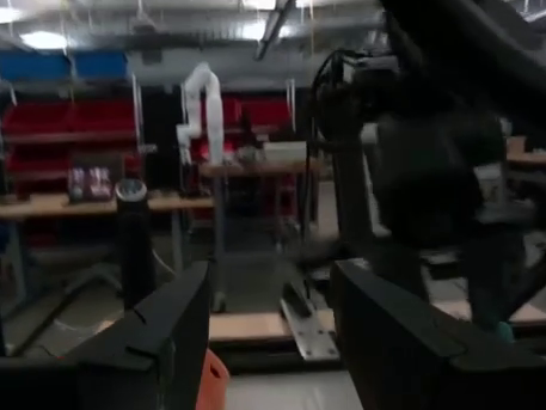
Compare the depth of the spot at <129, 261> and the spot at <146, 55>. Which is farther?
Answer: The spot at <146, 55>.
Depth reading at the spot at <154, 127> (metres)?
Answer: ~3.50 metres.
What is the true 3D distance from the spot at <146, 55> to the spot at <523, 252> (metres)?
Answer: ~4.86 metres.
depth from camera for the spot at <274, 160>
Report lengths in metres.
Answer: ~2.63 metres.
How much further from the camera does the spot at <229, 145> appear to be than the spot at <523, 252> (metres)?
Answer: ~2.61 metres.
